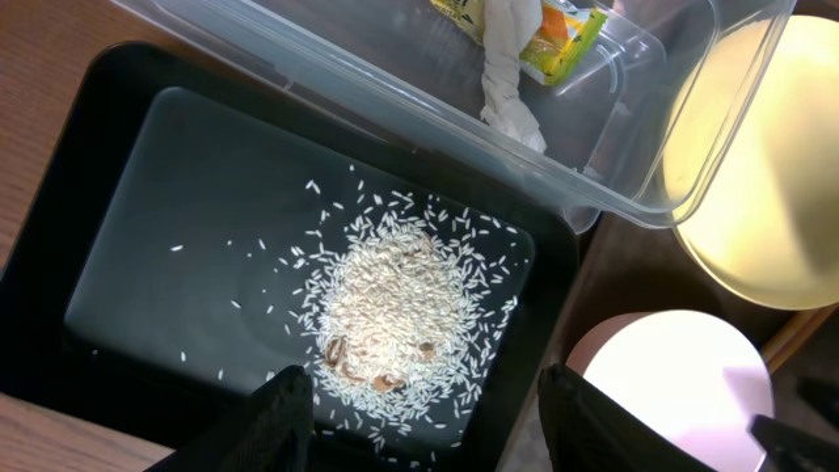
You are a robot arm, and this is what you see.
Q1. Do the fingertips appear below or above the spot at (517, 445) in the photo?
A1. above

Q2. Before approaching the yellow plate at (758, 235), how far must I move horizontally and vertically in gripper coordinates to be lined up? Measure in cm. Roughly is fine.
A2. right 23 cm / down 5 cm

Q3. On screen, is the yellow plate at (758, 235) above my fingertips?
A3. yes

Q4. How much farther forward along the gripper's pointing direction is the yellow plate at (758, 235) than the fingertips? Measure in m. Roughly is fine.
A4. 0.19 m

